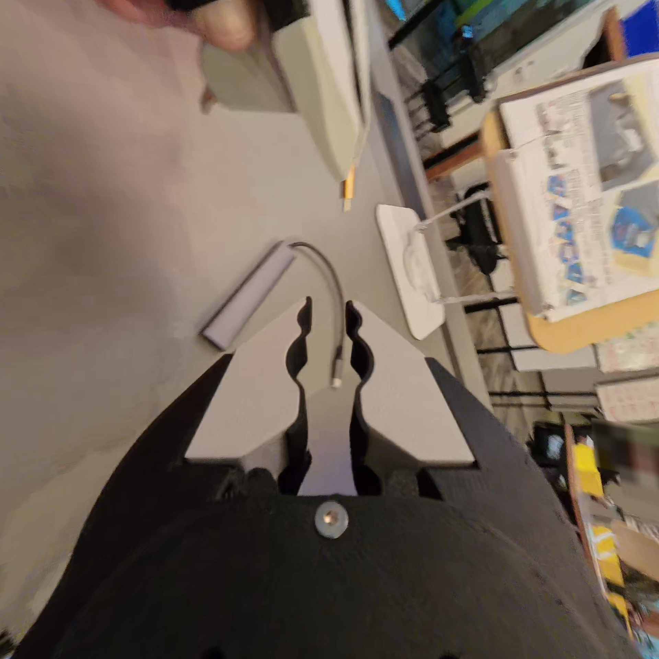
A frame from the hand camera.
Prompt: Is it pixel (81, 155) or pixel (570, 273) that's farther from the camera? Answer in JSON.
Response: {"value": "pixel (570, 273)"}

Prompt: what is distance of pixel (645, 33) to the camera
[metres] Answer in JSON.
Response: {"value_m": 1.03}

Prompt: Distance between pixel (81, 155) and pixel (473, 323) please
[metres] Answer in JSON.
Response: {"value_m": 3.64}

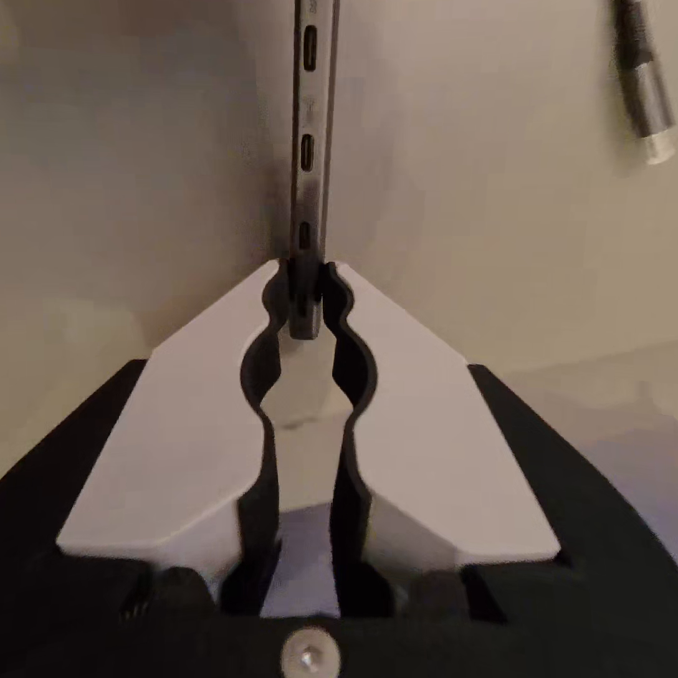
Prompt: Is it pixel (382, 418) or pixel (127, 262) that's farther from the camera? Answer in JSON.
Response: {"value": "pixel (127, 262)"}

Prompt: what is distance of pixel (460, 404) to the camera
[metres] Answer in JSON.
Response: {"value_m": 0.09}

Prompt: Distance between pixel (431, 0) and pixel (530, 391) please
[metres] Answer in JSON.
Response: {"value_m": 0.13}

